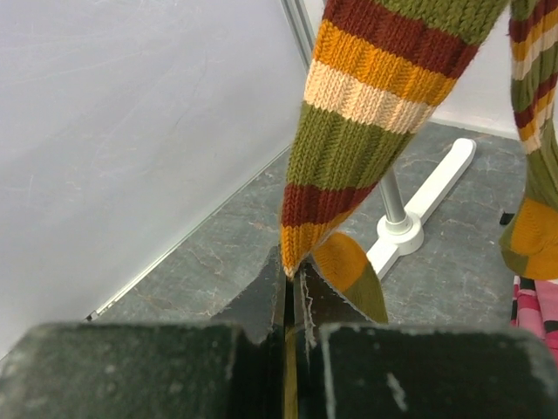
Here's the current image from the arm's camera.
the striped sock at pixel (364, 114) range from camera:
9.9 centimeters
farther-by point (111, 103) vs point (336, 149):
50.1 centimeters
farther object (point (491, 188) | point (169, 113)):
point (169, 113)
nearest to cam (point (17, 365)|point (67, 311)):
point (17, 365)
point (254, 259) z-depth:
57.8 centimeters
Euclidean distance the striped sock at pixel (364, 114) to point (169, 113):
62.3 centimeters
